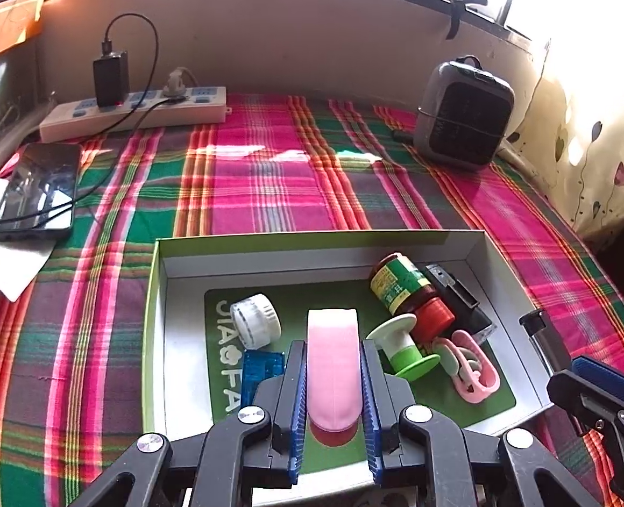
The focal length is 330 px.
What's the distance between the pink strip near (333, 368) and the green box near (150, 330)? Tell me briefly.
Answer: The pink strip near (333, 368) and the green box near (150, 330) are 10 cm apart.
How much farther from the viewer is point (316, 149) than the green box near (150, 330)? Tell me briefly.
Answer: Measured from the camera, point (316, 149) sits behind the green box near (150, 330) by 21 cm.
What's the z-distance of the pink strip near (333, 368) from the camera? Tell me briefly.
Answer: The depth of the pink strip near (333, 368) is 10 cm.
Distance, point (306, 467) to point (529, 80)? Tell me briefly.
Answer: The Euclidean distance from point (306, 467) to point (529, 80) measures 68 cm.
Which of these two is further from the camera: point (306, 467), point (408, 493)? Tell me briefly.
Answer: Of the pair point (306, 467) and point (408, 493), the one farther out is point (306, 467).
